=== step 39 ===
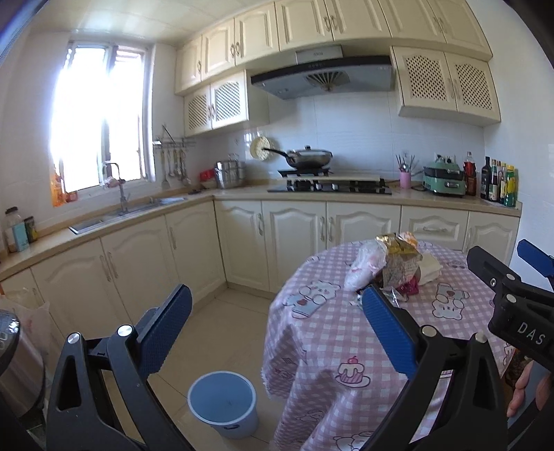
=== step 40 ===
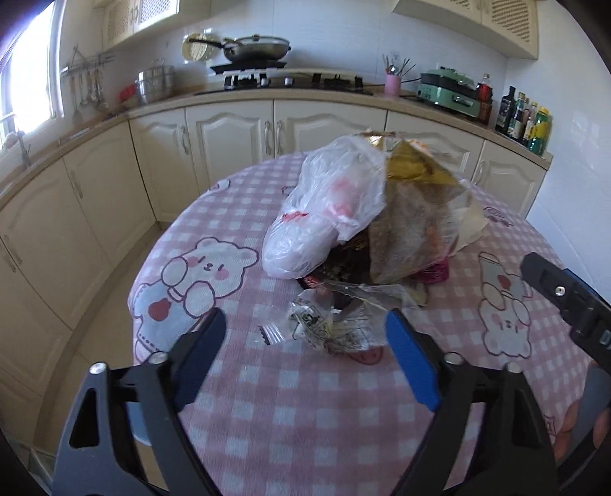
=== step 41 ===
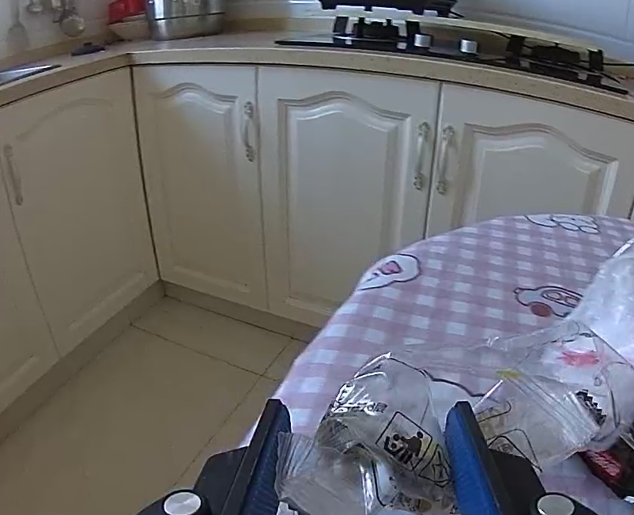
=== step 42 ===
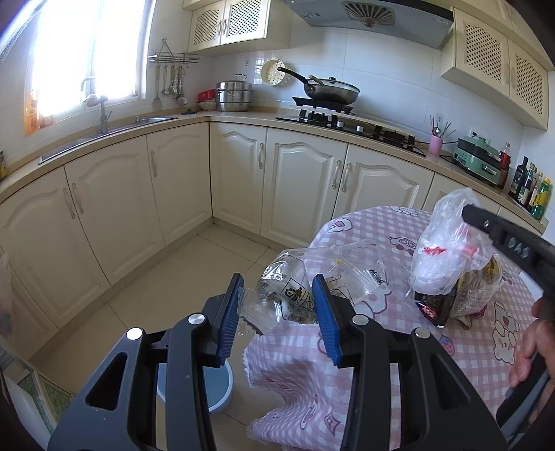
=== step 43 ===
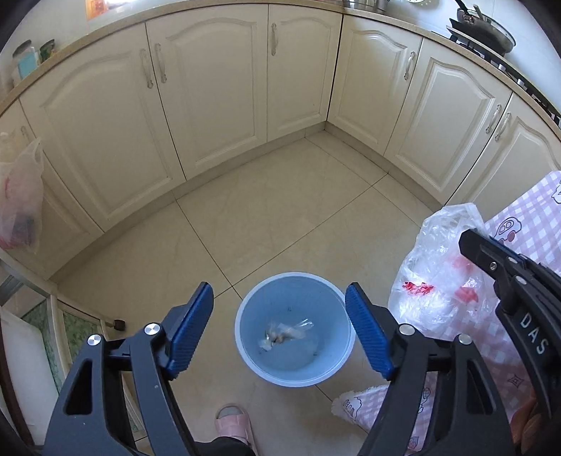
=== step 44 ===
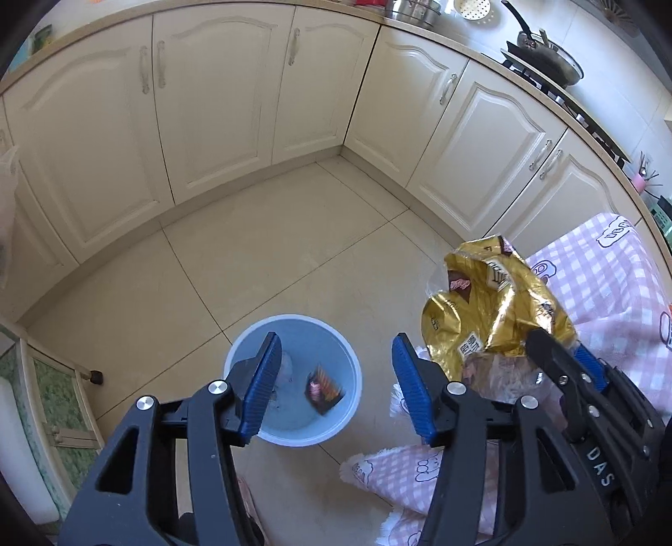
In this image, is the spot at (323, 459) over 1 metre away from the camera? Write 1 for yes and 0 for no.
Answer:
0
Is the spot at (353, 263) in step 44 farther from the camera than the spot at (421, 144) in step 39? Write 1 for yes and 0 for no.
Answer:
0
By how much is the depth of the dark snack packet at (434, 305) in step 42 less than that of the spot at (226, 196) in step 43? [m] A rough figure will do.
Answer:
0.7
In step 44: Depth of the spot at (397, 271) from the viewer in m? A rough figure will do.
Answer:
0.9
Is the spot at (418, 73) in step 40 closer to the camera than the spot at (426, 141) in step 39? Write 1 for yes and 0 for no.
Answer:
1
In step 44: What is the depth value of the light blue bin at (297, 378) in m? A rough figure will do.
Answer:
0.6
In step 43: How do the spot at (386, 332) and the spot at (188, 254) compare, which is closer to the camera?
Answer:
spot at (386, 332)
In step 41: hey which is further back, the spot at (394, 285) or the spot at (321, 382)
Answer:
spot at (394, 285)
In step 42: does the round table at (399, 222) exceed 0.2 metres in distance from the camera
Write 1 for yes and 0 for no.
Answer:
1
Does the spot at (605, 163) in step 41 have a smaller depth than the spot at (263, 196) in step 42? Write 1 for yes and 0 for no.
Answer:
1
